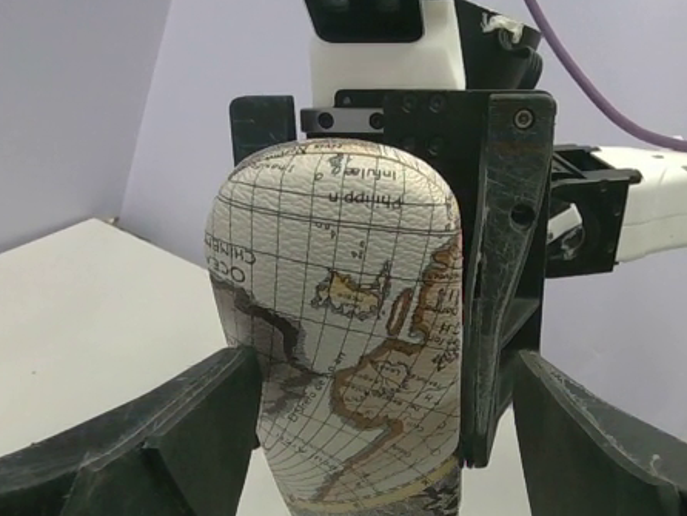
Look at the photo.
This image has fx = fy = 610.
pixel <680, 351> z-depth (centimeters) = 76.4
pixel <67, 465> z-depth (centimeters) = 7.7
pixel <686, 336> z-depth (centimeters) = 75.4
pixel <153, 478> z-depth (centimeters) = 8.9
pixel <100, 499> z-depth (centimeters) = 7.4
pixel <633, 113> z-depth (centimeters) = 69.8
